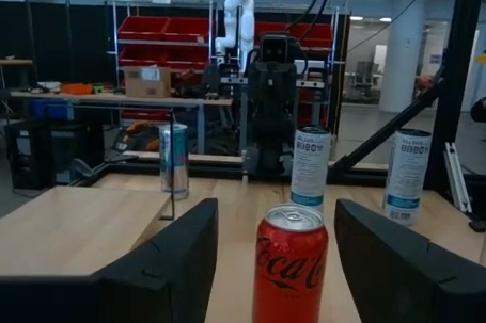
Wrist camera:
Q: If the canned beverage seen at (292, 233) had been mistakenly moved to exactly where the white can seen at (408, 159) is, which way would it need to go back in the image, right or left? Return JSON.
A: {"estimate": "left"}
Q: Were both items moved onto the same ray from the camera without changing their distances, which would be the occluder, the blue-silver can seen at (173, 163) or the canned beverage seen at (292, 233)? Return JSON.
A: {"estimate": "the canned beverage"}
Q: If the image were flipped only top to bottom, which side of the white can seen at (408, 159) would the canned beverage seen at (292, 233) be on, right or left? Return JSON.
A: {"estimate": "left"}
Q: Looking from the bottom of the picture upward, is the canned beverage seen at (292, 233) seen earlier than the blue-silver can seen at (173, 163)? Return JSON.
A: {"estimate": "yes"}
